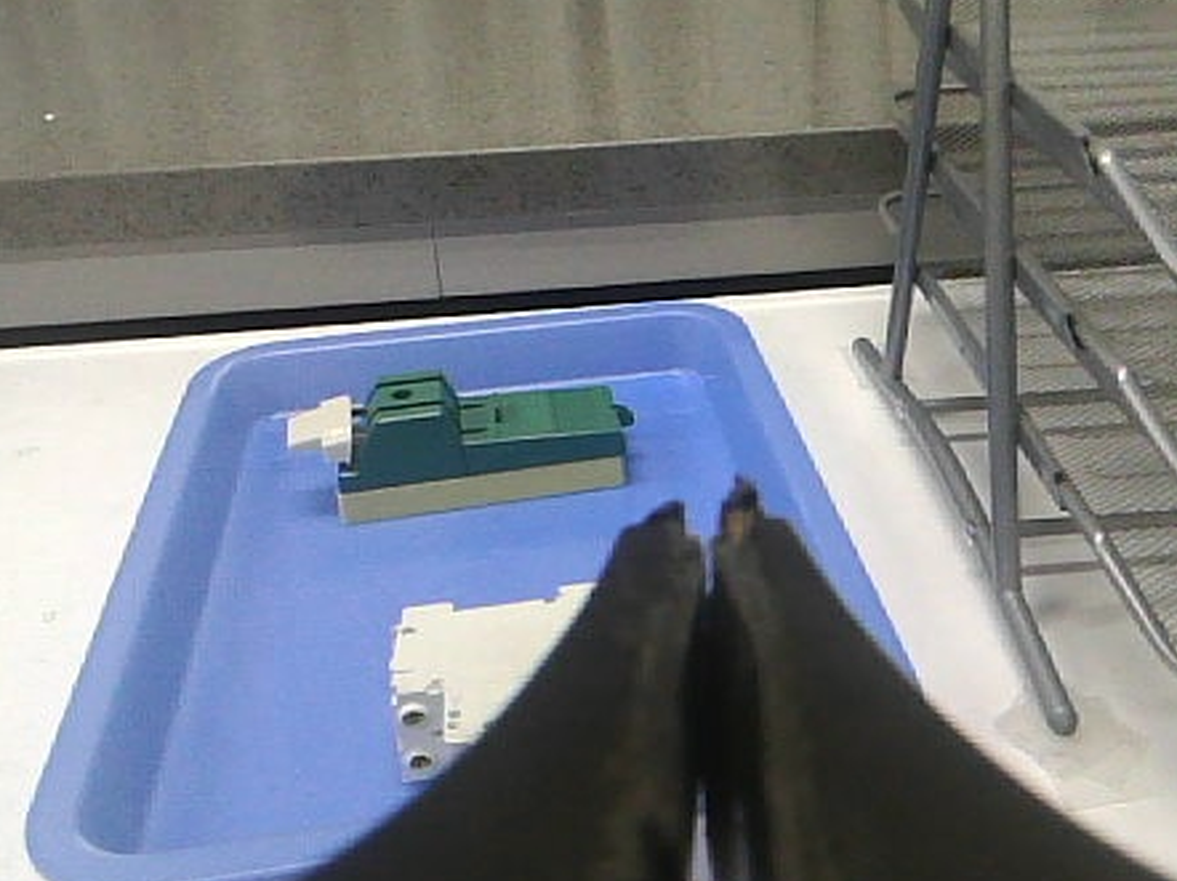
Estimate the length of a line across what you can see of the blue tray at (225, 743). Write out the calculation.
True size ≈ 27.6 cm
Edge pixels: (80, 676), (796, 433)
Size in pixels = √((796 - 80)² + (676 - 433)²) = 756 px
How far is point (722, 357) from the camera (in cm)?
62.5
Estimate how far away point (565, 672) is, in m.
0.091
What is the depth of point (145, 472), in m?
0.590
